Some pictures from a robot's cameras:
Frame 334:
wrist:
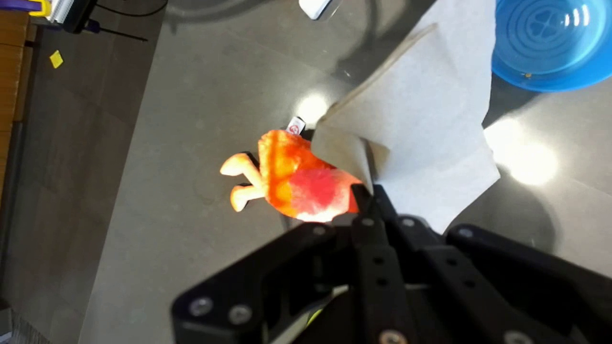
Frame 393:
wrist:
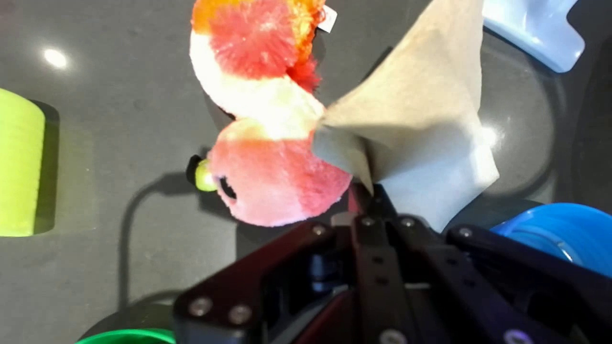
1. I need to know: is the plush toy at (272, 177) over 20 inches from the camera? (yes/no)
no
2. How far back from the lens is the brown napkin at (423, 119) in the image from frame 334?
5.9 inches
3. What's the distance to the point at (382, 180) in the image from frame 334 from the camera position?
6.5 inches
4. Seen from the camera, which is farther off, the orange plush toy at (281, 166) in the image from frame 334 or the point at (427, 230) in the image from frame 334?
the orange plush toy at (281, 166) in the image from frame 334
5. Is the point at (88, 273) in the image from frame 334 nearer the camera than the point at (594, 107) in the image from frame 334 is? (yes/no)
no
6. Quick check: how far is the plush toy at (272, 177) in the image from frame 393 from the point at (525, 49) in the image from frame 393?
9.2 inches
